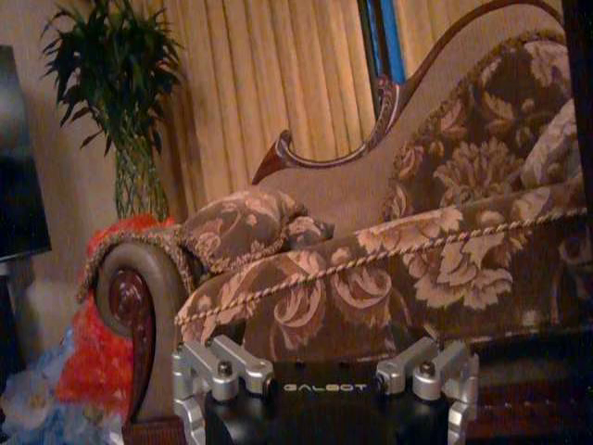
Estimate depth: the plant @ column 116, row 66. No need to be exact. 177 centimetres
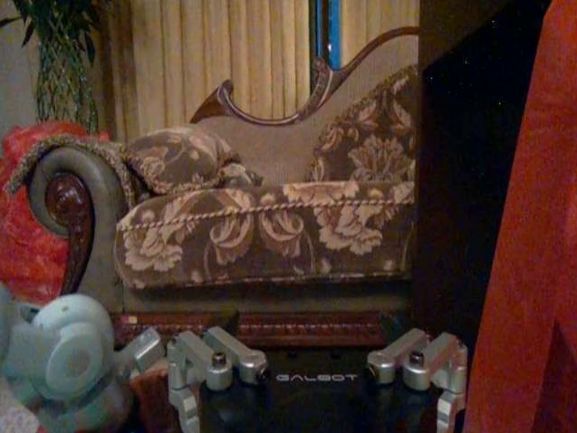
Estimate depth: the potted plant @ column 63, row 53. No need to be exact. 186 centimetres
